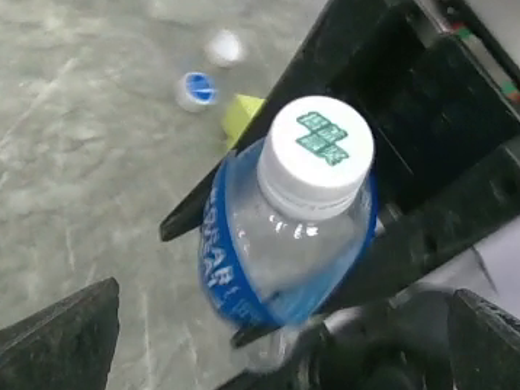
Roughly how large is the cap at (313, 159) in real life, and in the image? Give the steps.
Physical size ≈ 3.5 cm
Edges: (286, 215), (343, 101)
Size in the image = √((343 − 286)² + (215 − 101)²) = 127 px
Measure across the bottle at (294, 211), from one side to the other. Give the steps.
Physical size ≈ 5.5 cm
Edges: (205, 211), (375, 211)
Size in the image = 375 − 205 = 170 px
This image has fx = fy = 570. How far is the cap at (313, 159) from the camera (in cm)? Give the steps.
Depth = focal length × physical size ÷ size in the image = 570 × 3.5 ÷ 127 = 15.7 cm
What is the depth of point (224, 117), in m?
0.49
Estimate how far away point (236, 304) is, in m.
0.19
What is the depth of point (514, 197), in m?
0.17
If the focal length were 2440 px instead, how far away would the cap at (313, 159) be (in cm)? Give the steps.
Depth = focal length × physical size ÷ size in the image = 2440 × 3.5 ÷ 127 = 67.2 cm
